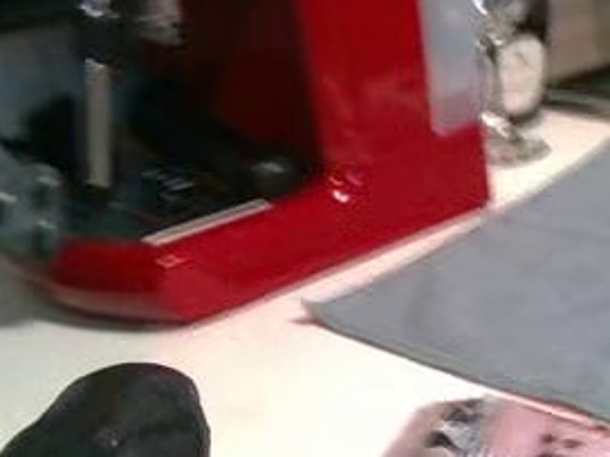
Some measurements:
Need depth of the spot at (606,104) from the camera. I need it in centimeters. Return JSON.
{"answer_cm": 61.0}
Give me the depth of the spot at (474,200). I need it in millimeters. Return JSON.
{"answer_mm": 489}
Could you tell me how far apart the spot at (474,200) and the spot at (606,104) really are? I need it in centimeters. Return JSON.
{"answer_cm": 18.0}
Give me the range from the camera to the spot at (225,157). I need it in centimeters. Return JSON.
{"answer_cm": 48.3}
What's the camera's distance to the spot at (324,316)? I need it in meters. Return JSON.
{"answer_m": 0.413}
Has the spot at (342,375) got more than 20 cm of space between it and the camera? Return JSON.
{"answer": true}
